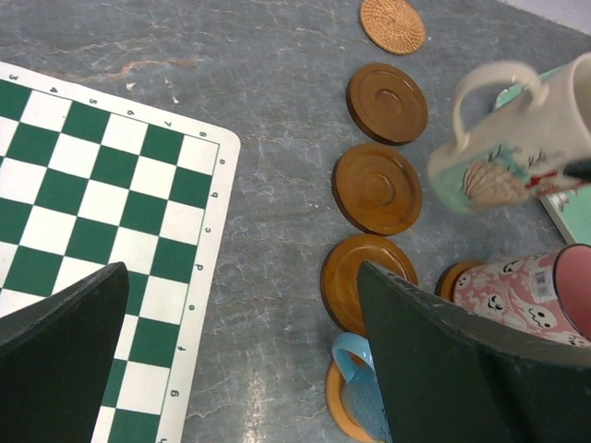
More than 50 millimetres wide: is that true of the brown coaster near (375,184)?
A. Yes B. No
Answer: A. Yes
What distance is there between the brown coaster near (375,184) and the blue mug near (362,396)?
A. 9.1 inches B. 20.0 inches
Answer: A. 9.1 inches
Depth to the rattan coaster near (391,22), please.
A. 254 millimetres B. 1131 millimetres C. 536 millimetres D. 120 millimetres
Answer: C. 536 millimetres
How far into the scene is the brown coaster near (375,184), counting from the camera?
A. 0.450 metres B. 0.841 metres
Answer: A. 0.450 metres
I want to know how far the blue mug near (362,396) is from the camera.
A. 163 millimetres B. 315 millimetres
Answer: B. 315 millimetres
